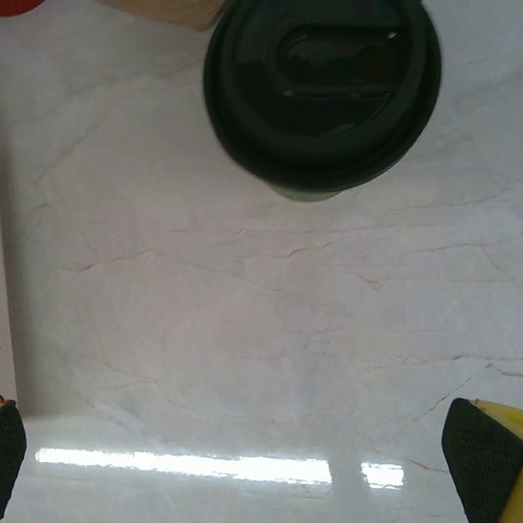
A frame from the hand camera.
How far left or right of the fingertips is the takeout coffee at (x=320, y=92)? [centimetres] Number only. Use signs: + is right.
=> 3.2
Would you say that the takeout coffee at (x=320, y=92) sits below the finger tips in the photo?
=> no
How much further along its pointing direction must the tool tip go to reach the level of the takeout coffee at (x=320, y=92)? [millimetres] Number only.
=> 94
